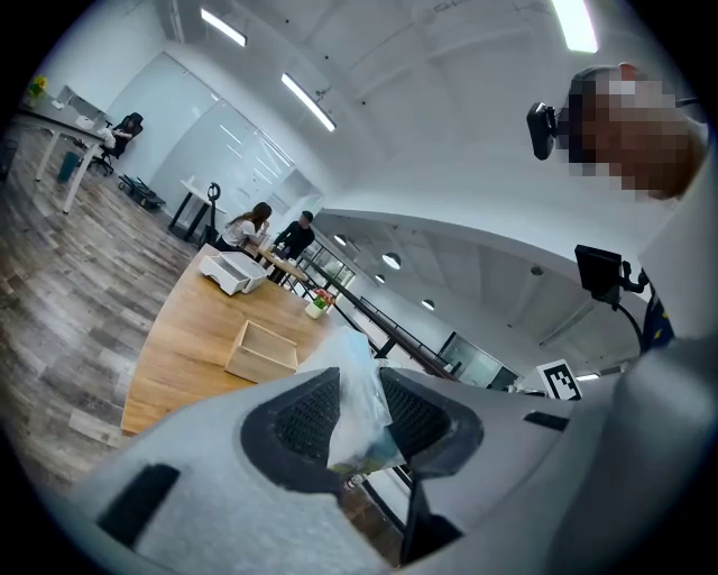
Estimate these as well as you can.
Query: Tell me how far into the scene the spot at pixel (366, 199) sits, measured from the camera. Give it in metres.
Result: Around 2.77 m
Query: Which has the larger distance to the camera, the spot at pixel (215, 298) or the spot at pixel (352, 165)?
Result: The spot at pixel (352, 165)
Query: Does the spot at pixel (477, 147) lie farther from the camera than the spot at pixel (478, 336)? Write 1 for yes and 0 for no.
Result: 0
